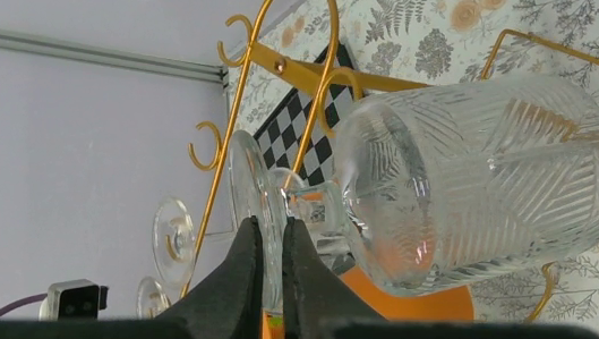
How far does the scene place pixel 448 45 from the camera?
59.6 centimetres

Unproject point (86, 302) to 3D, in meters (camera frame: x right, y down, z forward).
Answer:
(-0.202, 0.125, 0.455)

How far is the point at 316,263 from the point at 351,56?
0.675 metres

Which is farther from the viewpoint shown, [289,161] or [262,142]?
[262,142]

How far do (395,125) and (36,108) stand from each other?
3.142 ft

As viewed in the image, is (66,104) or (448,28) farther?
(66,104)

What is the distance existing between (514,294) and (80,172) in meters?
0.800

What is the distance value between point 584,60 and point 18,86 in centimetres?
93.3

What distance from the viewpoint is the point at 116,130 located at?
1010 millimetres

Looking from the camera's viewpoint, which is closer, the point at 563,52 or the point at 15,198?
the point at 563,52

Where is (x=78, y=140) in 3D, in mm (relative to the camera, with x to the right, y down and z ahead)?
(-445, -59, 963)

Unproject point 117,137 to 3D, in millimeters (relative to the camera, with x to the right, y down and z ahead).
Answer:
(-383, -67, 1009)

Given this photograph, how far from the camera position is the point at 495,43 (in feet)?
1.777

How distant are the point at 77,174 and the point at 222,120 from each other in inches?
13.88

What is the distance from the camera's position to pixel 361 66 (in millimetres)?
723

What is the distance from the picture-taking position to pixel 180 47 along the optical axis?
3.371ft

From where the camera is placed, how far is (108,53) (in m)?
1.006

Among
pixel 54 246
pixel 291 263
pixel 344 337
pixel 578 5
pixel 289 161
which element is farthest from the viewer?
pixel 54 246

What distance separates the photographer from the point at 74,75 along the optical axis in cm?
98.3

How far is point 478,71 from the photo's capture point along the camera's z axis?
56.1 cm

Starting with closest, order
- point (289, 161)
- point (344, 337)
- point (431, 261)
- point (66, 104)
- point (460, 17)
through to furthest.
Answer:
point (344, 337) → point (431, 261) → point (460, 17) → point (289, 161) → point (66, 104)

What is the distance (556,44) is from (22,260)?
0.892 metres

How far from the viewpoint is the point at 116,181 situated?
38.95 inches
